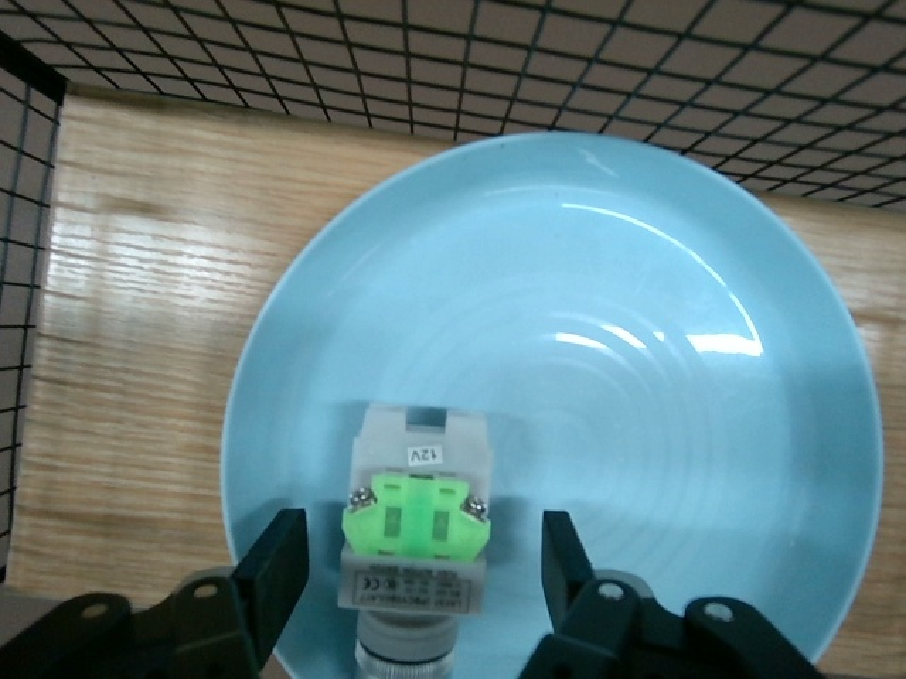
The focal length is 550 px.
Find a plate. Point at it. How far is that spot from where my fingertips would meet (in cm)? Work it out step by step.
Where the fingertips would meet: pixel (423, 552), depth ≈ 16.4 cm
Plate: pixel (637, 368), depth ≈ 16.7 cm
Forward = object depth - fingertip depth = 16.7 - 16.4 = 0.3 cm
Right of the fingertips ≈ 6.5 cm
Down from the fingertips ≈ -5.5 cm
Distance = √(forward² + right² + down²) = √(0.3² + 6.5² + (-5.5)²) = 8.5 cm
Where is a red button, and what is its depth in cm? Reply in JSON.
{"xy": [415, 529], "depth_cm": 13.9}
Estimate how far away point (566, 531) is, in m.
0.142
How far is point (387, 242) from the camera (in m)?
0.155
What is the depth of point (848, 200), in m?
0.179
